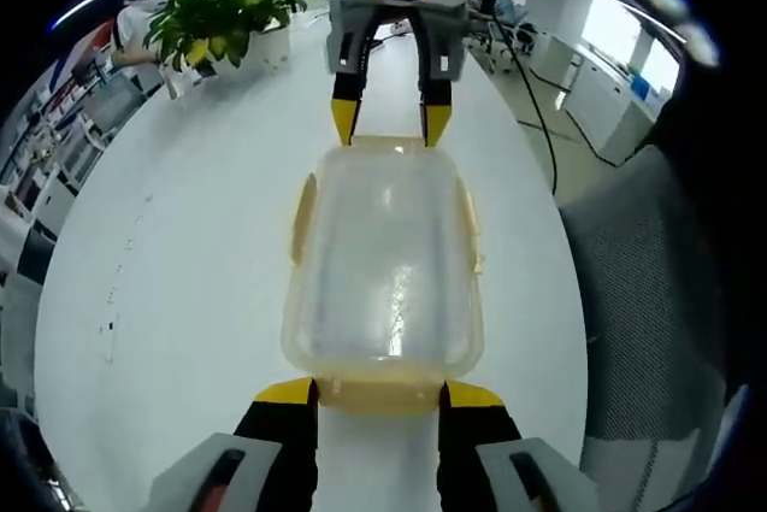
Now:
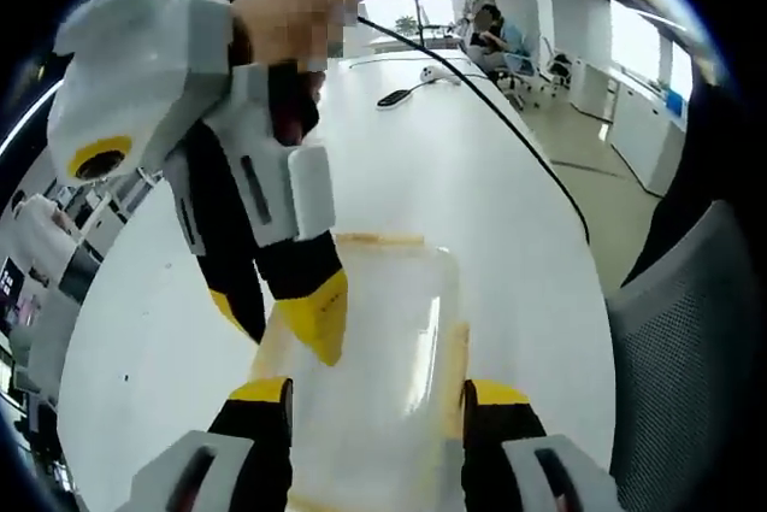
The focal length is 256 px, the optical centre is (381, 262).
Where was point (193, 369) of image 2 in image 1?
[194, 286]
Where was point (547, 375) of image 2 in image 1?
[522, 254]
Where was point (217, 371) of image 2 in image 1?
[224, 280]
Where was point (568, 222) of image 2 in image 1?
[527, 153]
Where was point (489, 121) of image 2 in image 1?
hidden
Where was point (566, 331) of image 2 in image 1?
[531, 226]
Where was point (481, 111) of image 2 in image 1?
hidden
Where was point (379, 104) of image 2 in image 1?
hidden
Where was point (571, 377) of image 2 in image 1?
[541, 259]
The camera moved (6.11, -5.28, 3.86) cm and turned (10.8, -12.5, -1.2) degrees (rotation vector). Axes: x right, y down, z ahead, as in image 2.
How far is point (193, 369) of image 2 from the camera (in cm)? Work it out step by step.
Same point in image 1: (194, 286)
Lens distortion: too large to triangulate
Estimated depth ≈ 20.9 cm
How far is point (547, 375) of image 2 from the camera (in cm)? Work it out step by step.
Same point in image 1: (522, 254)
Lens distortion: too large to triangulate
Estimated depth ≈ 15.6 cm
